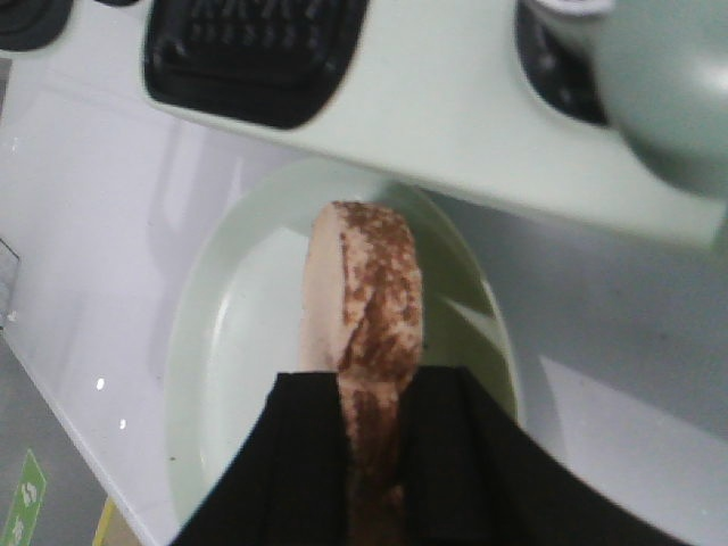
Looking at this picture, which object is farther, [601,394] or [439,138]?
[601,394]

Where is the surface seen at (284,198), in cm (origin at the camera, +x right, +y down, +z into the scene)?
(-3.3, -2.6, 23.9)

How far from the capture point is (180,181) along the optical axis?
13.24 inches

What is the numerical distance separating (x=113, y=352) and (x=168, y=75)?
0.21 meters

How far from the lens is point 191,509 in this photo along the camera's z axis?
0.822 feet

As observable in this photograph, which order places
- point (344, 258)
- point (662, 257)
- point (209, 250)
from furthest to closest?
point (209, 250) → point (662, 257) → point (344, 258)

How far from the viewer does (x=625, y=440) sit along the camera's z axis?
0.15 meters

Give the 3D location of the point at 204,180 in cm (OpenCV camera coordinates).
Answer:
(-8.9, -4.5, 31.9)

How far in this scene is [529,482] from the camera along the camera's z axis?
0.266ft

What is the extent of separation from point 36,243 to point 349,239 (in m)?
0.46

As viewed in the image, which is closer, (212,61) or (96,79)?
(212,61)

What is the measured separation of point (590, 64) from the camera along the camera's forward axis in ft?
0.35

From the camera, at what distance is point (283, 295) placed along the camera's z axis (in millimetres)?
247

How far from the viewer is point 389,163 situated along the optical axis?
0.472 feet

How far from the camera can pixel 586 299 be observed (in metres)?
0.16

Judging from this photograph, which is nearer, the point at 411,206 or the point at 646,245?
the point at 646,245

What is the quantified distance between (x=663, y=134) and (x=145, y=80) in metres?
0.22

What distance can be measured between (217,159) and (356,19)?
0.573 feet

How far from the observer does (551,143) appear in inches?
4.47

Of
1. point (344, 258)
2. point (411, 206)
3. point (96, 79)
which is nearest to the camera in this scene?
point (344, 258)

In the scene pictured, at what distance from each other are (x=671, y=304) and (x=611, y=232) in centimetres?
5.3

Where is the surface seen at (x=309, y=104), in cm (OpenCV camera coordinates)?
(-1.5, -4.6, 16.5)
